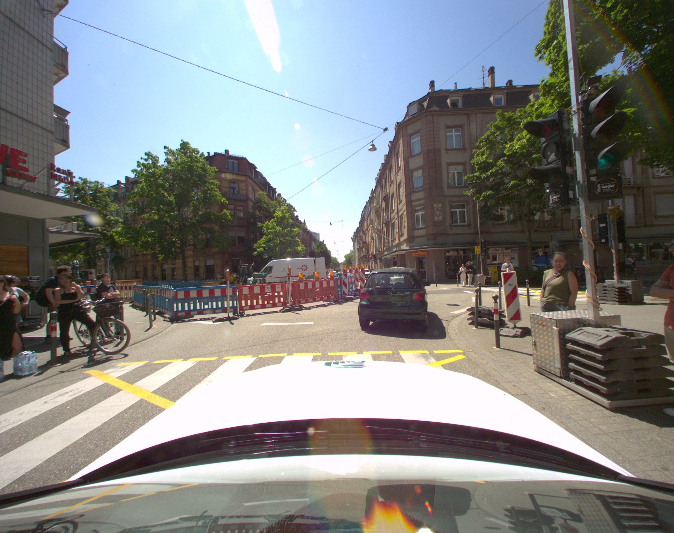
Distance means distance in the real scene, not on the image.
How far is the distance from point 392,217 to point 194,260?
2908 cm

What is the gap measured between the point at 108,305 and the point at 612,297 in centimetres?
1456

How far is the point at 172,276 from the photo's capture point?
39516mm

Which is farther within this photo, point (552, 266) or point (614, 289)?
point (614, 289)

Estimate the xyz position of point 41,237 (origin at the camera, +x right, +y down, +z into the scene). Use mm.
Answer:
(-9756, -880, 8191)

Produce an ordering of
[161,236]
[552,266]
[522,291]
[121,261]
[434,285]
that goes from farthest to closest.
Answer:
[121,261] > [161,236] > [434,285] > [522,291] > [552,266]

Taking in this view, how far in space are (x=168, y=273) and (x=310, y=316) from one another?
41.2 meters

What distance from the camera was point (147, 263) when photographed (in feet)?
138

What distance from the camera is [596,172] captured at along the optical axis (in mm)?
2848

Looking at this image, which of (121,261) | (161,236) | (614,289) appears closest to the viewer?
(614,289)

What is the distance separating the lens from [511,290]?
568cm

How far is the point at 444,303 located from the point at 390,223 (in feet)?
79.8

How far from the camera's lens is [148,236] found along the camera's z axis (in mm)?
28435

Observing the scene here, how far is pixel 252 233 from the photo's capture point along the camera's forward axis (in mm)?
35418

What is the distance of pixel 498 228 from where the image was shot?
22957mm

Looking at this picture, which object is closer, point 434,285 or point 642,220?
point 434,285

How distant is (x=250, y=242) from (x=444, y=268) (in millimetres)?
24309

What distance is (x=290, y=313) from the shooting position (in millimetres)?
8675

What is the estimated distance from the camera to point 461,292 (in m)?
13.6

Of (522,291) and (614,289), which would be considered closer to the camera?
(614,289)

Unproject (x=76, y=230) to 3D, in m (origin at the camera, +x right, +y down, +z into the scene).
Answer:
(-14.78, -1.90, 14.03)

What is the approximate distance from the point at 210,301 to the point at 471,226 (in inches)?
861

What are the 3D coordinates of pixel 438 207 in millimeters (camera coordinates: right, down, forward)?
(8849, -5141, 23027)
